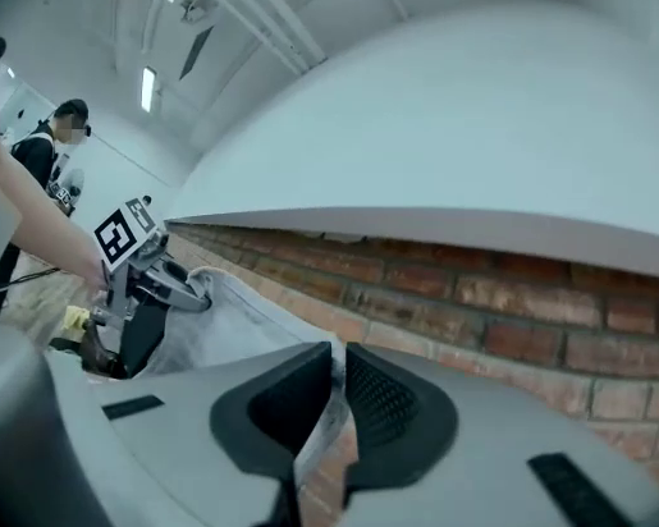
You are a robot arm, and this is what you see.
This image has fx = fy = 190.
camera to pixel x=292, y=274 distance pls
[1] 29.0 centimeters
[2] 49.8 centimeters
Answer: [2]
More than 35 centimeters between the camera and pixel x=489, y=298?
[1] No
[2] Yes
Answer: [1]
i need the depth for pixel x=387, y=134
[1] 18.0 centimeters
[2] 11.4 centimeters
[3] 28.4 centimeters
Answer: [3]
How far from the camera would you say pixel x=453, y=134 is?
[1] 11.5 centimeters
[2] 36.4 centimeters
[3] 20.5 centimeters
[4] 64.8 centimeters
Answer: [3]
Depth to pixel x=439, y=83, please.
[1] 45.0 centimeters
[2] 78.9 centimeters
[3] 25.7 centimeters
Answer: [3]
is pixel x=440, y=104 closer than 10 centimeters to the camera
[1] No
[2] Yes
Answer: [1]
Judging from the image, how far is pixel x=387, y=134 from pixel x=200, y=299?
[1] 79.9 centimeters
[2] 40.2 centimeters
Answer: [2]
